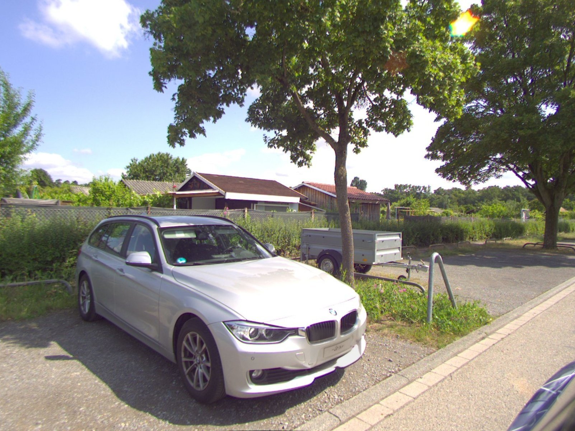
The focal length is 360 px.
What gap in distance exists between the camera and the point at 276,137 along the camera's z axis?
7410 mm

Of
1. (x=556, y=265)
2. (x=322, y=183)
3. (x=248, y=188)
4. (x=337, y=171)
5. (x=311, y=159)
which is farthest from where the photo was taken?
(x=322, y=183)

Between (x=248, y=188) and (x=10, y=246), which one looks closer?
(x=10, y=246)

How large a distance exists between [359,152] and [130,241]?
584 cm

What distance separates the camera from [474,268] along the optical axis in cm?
1021

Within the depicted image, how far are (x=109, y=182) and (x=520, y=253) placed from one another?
15.2m

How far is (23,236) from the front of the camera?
677cm

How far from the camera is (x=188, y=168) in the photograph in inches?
2007

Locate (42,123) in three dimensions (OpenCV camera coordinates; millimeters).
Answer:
(-8006, -2894, 11130)

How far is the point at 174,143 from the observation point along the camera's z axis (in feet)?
16.4

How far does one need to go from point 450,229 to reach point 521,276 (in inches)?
476

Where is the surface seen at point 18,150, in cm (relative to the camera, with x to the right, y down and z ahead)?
(-755, -175, 953)

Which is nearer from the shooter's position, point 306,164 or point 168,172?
point 306,164

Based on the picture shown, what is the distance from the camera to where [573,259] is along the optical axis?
12841 millimetres

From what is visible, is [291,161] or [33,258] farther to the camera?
[291,161]

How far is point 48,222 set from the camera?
7.12m

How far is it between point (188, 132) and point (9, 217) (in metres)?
5.06

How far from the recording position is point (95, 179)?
11.2 meters

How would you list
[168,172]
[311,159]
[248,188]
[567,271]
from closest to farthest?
1. [311,159]
2. [567,271]
3. [248,188]
4. [168,172]

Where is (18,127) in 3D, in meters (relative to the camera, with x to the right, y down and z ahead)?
(-7.68, -2.42, 9.69)

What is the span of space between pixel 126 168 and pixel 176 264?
49.4m

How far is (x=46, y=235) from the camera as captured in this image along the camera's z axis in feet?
22.7

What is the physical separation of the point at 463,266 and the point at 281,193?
748 centimetres
